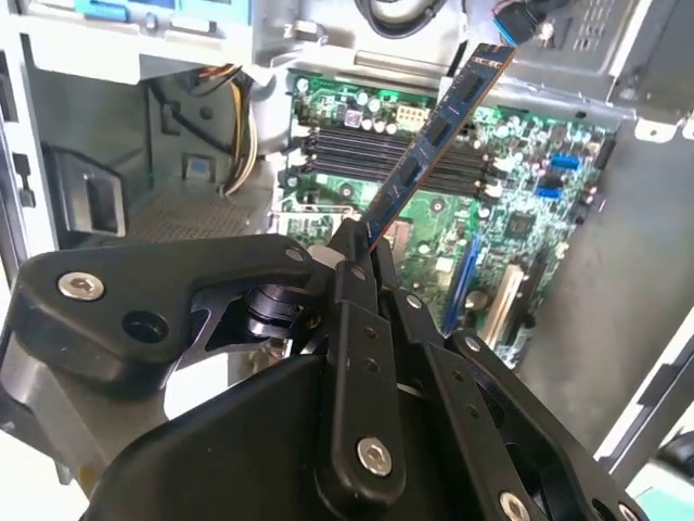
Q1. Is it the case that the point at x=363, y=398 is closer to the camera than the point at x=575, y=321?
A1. yep

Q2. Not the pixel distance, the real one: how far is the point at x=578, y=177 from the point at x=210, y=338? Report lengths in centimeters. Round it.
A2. 33

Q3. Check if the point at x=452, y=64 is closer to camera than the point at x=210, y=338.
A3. nope

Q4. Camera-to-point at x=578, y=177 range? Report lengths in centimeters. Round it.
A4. 34

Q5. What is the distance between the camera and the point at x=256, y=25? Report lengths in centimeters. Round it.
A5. 17

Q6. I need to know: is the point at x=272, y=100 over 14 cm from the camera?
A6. yep

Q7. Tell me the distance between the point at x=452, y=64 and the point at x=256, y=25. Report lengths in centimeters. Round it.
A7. 18

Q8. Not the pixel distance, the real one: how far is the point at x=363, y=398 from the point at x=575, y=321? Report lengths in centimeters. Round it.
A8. 33

